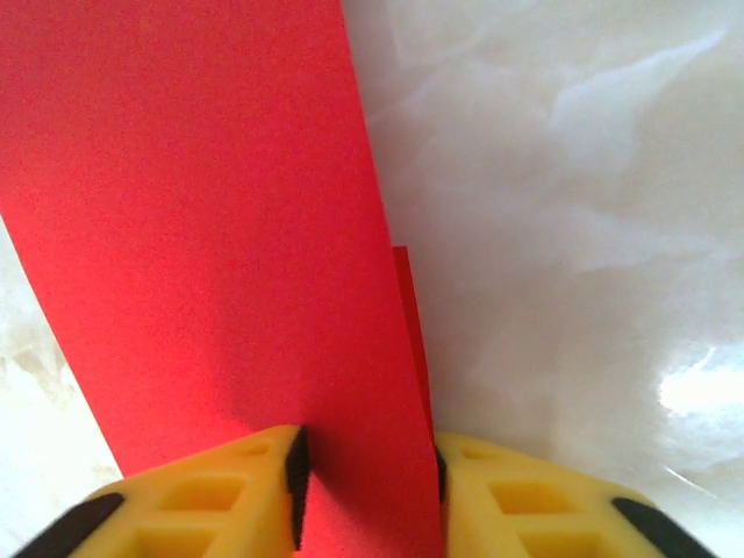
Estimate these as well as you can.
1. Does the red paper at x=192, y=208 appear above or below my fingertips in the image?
above
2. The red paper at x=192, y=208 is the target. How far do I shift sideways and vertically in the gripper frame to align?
left: 1.3 inches, up: 1.9 inches
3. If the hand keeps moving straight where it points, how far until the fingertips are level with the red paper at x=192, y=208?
0.5 inches
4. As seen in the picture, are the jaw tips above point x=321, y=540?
yes
